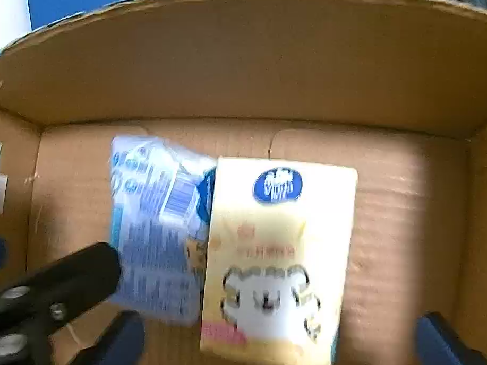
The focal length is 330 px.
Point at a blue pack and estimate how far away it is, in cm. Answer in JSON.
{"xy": [156, 232], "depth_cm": 15.9}
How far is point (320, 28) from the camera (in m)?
0.098
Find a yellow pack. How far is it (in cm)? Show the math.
Pixel: (276, 264)
Opposite edges: (206, 257), (346, 272)
Size in the image = sqrt((346 - 206)^2 + (272 - 257)^2) = 141 px
Actual size ≈ 6.1 cm
Depth = focal length * actual size / size in the image = 330 * 6.1 / 141 = 14.3 cm
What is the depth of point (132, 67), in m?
0.134
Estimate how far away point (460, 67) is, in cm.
10.1
